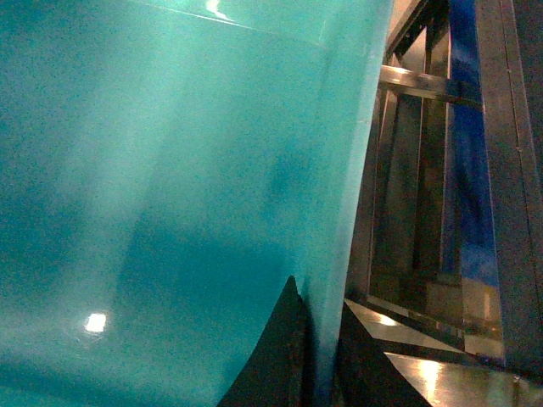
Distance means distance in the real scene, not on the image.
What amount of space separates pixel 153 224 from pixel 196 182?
0.031 meters

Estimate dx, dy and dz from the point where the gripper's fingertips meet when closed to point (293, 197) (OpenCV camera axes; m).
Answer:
(-0.001, -0.030, 0.083)

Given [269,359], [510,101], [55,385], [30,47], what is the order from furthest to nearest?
[510,101] → [30,47] → [55,385] → [269,359]

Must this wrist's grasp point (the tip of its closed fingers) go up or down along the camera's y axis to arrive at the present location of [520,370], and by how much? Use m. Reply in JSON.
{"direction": "down", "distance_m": 0.069}

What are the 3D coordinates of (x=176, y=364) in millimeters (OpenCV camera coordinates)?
(-48, 72, 159)

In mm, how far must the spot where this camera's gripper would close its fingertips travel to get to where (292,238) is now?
78

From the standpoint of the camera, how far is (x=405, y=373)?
0.187m

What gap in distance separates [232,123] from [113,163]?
0.067 m

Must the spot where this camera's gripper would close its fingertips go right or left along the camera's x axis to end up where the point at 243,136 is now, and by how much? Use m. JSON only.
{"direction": "left", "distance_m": 0.028}

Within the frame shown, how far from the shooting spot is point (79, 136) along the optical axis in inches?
7.25

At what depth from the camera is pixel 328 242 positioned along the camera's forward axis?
84 millimetres

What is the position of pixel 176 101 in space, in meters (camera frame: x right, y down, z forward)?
(-0.057, -0.061, 0.190)

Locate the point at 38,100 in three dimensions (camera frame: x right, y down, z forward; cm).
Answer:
(-13.2, -6.1, 18.6)

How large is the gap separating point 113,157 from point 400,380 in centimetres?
17.3

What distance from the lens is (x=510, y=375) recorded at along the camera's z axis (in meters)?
0.189

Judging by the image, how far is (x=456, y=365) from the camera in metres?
0.188

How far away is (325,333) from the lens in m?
0.076

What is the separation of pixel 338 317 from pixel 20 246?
0.173m

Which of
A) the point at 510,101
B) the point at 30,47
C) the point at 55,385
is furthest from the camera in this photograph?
the point at 510,101

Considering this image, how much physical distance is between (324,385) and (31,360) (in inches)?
5.93

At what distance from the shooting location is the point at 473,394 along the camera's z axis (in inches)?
7.22

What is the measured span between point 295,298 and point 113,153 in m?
0.145

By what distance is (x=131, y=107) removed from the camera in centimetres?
18.9

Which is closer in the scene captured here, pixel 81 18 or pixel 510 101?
pixel 81 18

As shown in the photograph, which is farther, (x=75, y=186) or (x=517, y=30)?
(x=517, y=30)

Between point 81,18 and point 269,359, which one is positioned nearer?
point 269,359

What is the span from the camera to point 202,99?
0.191m
